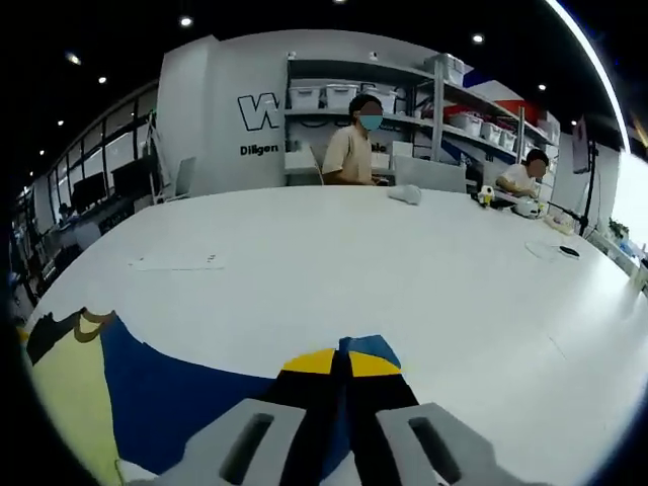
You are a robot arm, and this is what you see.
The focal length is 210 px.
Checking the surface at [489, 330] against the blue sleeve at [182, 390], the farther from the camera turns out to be the surface at [489, 330].
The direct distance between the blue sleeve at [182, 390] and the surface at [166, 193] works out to 2589 mm.
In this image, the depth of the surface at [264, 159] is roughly 2217 mm.
